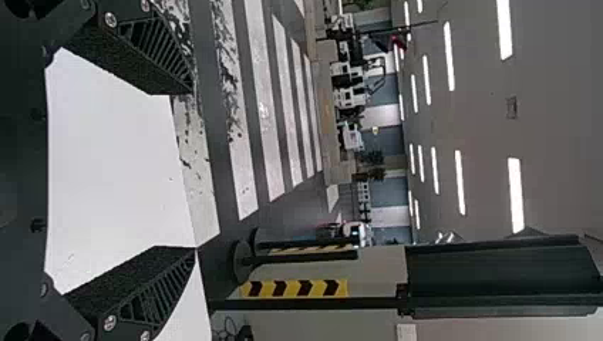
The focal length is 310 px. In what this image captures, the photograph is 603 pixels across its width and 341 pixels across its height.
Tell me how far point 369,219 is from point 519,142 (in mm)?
11183

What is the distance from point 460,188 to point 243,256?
4966mm

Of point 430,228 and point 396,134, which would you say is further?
point 396,134

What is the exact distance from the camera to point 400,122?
13.63 meters

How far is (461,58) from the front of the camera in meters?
5.14

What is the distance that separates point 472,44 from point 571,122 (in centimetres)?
255.6

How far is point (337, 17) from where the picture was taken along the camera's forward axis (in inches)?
323.80

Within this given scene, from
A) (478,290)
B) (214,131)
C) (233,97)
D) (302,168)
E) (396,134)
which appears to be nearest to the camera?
(478,290)

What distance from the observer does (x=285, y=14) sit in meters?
4.55

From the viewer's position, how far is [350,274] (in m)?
2.32

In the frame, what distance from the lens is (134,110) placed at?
0.43 meters

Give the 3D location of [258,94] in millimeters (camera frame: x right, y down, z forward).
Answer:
(-488, -757, 3124)

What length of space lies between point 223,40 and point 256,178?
119.8cm

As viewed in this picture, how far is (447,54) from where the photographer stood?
18.910ft

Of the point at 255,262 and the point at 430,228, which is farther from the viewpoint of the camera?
the point at 430,228

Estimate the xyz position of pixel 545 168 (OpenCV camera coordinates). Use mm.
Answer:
(2320, -8, 2970)

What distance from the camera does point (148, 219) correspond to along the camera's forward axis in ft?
1.42

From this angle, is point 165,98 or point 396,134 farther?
point 396,134

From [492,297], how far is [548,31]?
267.4 cm

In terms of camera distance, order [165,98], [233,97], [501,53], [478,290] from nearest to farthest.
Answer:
[165,98] < [478,290] < [233,97] < [501,53]

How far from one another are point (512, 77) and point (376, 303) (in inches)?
131.60

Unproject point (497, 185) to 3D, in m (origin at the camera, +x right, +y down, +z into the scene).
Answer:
(2.616, 0.224, 4.211)

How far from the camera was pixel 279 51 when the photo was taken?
4045mm
